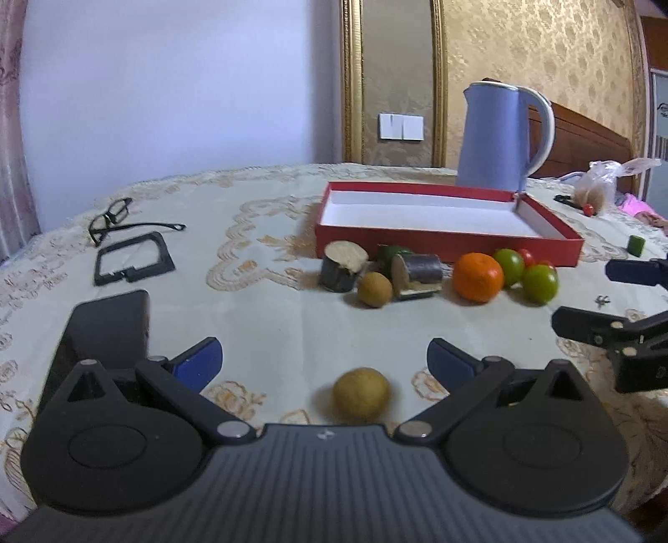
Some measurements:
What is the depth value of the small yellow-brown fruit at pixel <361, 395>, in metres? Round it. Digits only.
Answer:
0.14
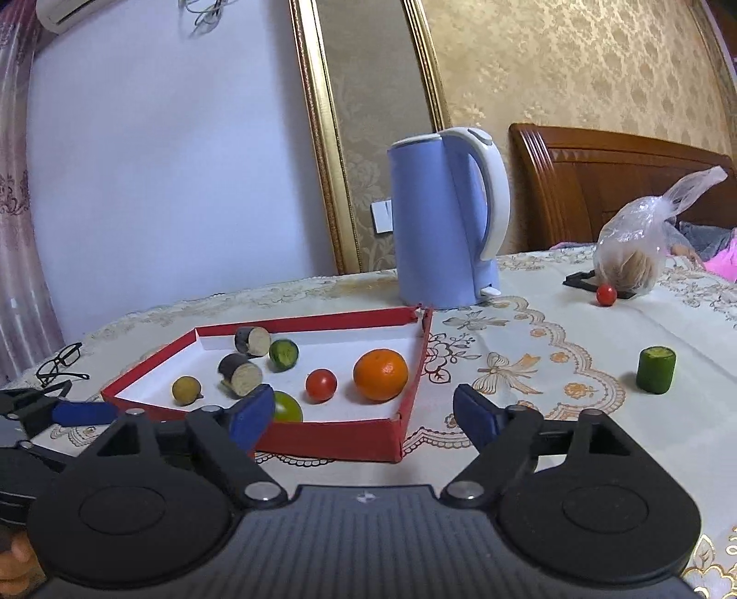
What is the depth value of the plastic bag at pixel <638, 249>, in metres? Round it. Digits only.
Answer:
0.32
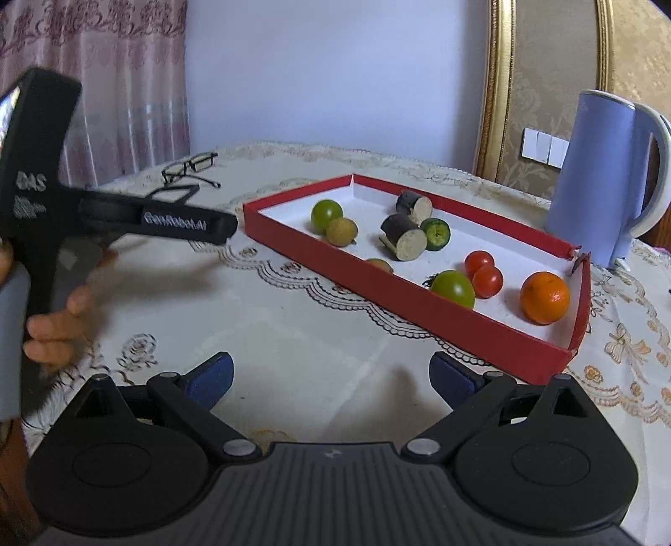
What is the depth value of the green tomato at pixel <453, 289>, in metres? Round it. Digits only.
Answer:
0.20
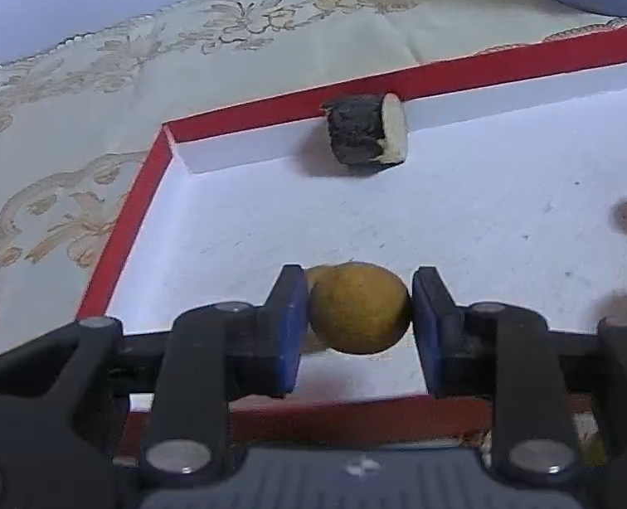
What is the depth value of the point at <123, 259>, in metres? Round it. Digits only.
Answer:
0.27
